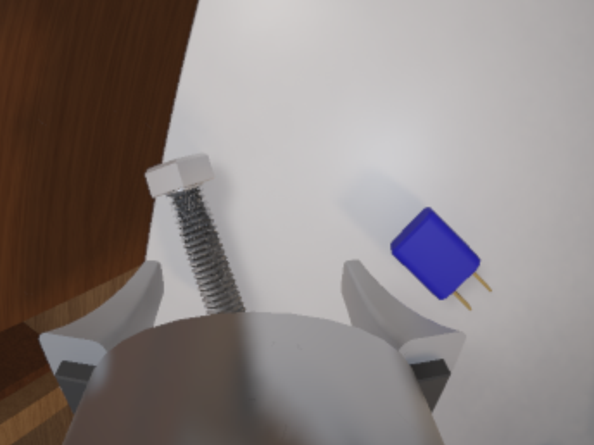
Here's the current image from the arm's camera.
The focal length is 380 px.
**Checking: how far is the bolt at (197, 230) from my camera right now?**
17.7 cm.

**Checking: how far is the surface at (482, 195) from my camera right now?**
16.7 cm.

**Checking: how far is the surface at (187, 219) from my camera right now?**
17.5 cm.

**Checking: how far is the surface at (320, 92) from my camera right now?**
17.2 cm.

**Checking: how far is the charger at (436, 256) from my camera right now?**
15.9 cm.

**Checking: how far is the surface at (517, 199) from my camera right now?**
16.4 cm.

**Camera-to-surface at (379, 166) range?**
17.4 cm.

